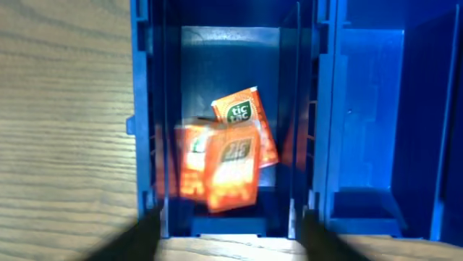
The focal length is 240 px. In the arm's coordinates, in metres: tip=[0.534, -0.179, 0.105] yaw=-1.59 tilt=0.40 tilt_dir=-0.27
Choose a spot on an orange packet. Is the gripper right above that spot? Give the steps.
Orange packet: at (234, 148)
Going straight down, the gripper lands at: (223, 178)
Error right in the image ≈ 0.007 m
Error up in the image ≈ 0.019 m
Image right, in the arm's axes = (cos(yaw), sin(yaw)) = (cos(-1.59), sin(-1.59)) = (-0.019, -1.000)
Image up, in the arm's axes = (-sin(yaw), cos(yaw)) = (1.000, -0.019)
Move = error right × image right + error up × image up = 0.007 × (-0.019, -1.000) + 0.019 × (1.000, -0.019) = (0.019, -0.007) m
Goal = tip + move = (0.534, -0.179) + (0.019, -0.007) = (0.553, -0.186) m
Distance to move = √(0.019² + (-0.007)²) = 0.02025 m
Lined up (within 0.02 m)? 0.02025 ≥ 0.02, so no
